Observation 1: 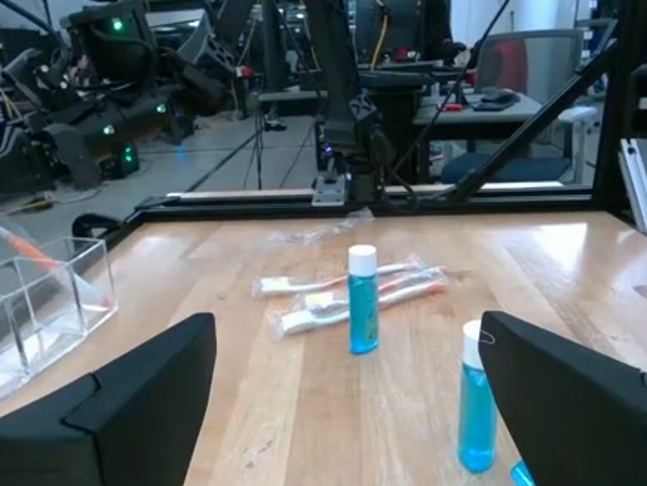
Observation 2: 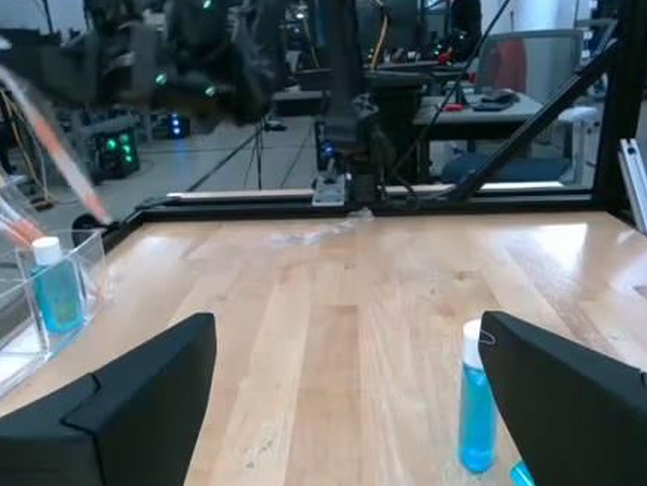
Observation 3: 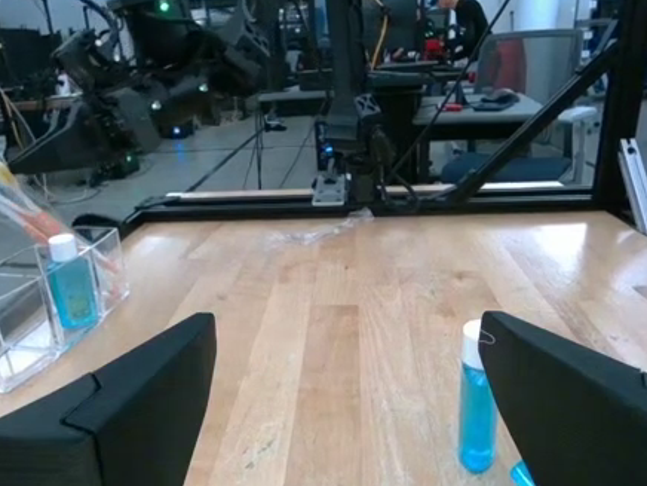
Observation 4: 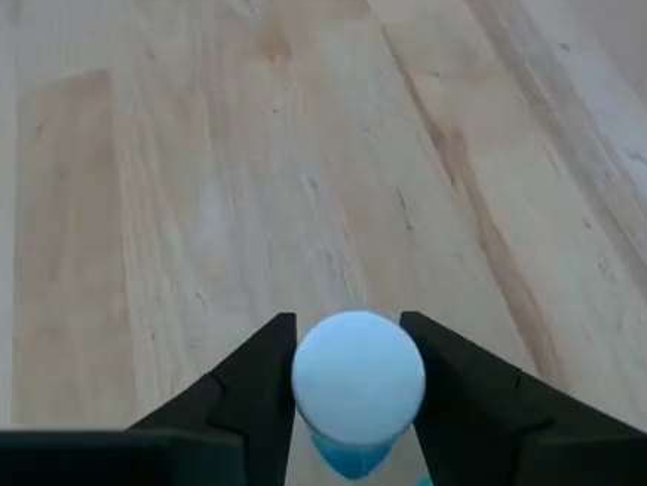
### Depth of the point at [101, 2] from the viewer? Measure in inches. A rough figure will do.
About 11 in.

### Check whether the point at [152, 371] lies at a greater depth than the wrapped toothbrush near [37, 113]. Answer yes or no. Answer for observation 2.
No.

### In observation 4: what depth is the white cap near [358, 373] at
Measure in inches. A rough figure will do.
About 3 in.

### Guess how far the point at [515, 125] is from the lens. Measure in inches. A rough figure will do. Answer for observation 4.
About 9 in.

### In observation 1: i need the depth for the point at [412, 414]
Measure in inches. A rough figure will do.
About 13 in.

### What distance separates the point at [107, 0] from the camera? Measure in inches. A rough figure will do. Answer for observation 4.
About 11 in.

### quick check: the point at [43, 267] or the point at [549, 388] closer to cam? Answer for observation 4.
The point at [549, 388].

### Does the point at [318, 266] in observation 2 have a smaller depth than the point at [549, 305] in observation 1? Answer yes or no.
No.

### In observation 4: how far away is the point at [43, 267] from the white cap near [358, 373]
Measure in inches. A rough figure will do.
About 7 in.

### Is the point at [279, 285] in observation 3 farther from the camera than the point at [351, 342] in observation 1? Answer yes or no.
Yes.

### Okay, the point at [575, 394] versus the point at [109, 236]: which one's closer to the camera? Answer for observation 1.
The point at [575, 394].

